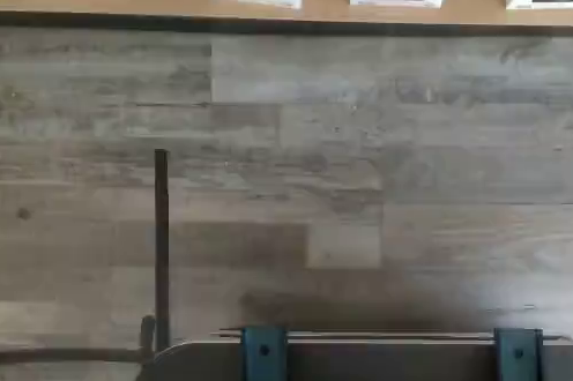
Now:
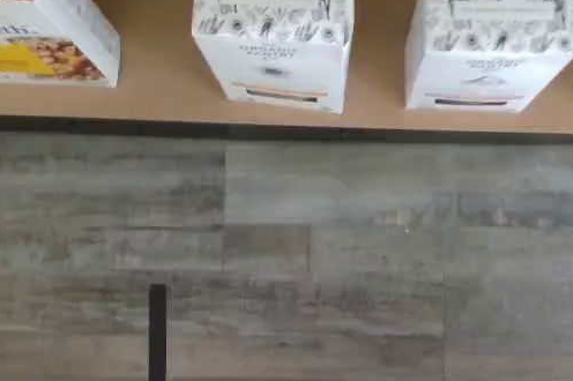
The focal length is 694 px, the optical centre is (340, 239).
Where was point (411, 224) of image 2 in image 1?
[359, 102]
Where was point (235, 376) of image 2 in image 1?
[221, 220]
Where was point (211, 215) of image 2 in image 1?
[202, 95]
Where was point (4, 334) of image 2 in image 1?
[43, 186]
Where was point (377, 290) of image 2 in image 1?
[331, 154]
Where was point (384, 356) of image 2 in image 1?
[336, 204]
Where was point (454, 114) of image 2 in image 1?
[387, 10]
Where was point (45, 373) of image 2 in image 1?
[76, 216]
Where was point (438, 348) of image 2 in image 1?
[378, 198]
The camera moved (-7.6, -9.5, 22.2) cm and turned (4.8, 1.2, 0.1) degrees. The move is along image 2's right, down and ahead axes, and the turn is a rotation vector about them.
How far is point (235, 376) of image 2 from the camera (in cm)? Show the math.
Match in image 1: (221, 220)
Lens distortion: small
With the camera's turn undone = (221, 220) rotated by (-4.8, -1.2, -0.1) degrees = (206, 278)
Disparity in y = 278 - 376 = -98 px
Pixels from centre = 278 - 239 = 39 px
Depth = (focal length * move down - pixels from centre * move ahead) / disparity = (694 * (-9.5) - 39 * 22.2) / (-98) = (-6593 - 865.8) / (-98) = -7458.8 / (-98) = 76.1 cm
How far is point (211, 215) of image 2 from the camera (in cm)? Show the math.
Match in image 1: (202, 95)
Lens distortion: small
With the camera's turn undone = (202, 95) rotated by (-4.8, -1.2, -0.1) degrees = (189, 155)
Disparity in y = 155 - 215 = -60 px
Pixels from centre = 155 - 239 = -84 px
Depth = (focal length * move down - pixels from centre * move ahead) / disparity = (694 * (-9.5) - (-84) * 22.2) / (-60) = (-6593 - (-1864.8)) / (-60) = -4728.2 / (-60) = 78.8 cm
